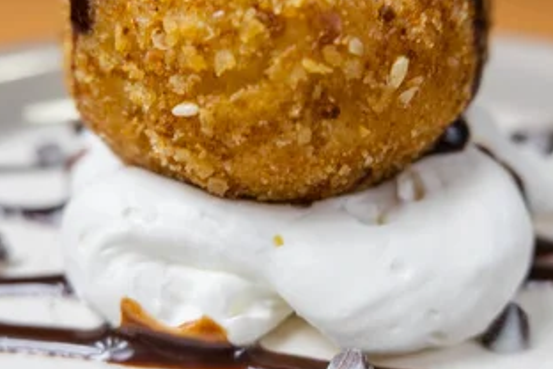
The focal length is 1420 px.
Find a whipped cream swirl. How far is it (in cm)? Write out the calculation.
Position in the image: (303, 254)
Edges: (66, 247), (530, 258)
Apparent size = √((530 − 66)² + (258 − 247)²) = 464 px
Real size ≈ 6.4 cm
Depth = focal length × real size ÷ apparent size = 1420 × 6.4 ÷ 464 = 19.6 cm
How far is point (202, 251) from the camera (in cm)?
19.5
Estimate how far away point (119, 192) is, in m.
0.20
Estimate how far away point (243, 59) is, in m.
0.18
